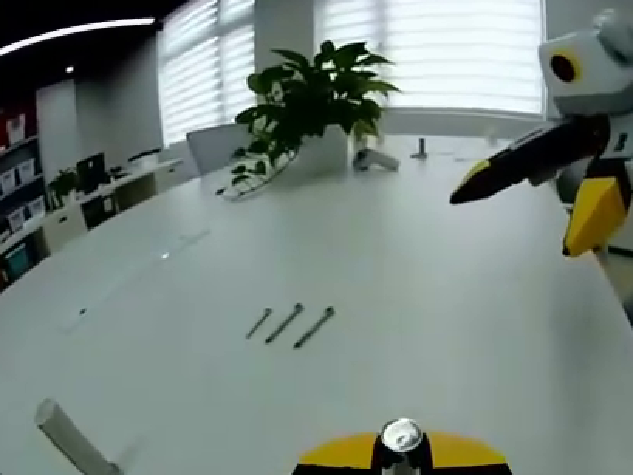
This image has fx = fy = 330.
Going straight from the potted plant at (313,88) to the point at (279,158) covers 19.2 centimeters.
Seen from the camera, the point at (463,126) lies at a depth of 211.4 centimeters.
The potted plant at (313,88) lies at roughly 76.5 centimeters from the camera.
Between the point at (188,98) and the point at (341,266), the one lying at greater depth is the point at (188,98).
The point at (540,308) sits 22.2 centimeters from the camera.
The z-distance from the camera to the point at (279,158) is 80.1 centimeters.
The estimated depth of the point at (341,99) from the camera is 78.5 centimeters.
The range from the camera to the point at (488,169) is 23.9 centimeters.
